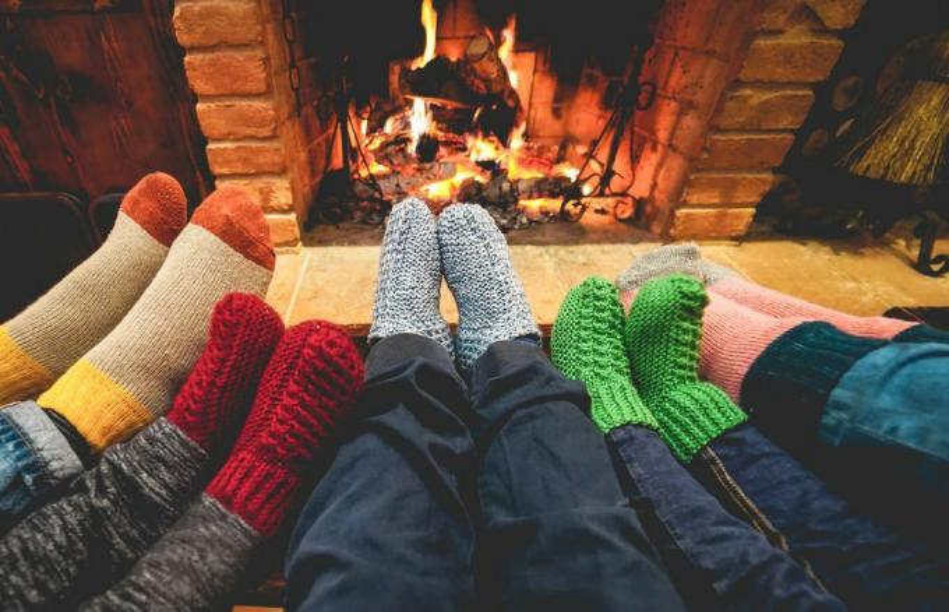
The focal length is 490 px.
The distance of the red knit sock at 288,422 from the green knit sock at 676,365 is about 35.4 cm.
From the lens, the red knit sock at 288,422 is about 37.3 cm away.
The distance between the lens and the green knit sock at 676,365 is 47.8 cm.
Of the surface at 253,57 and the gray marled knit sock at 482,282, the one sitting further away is the surface at 253,57.
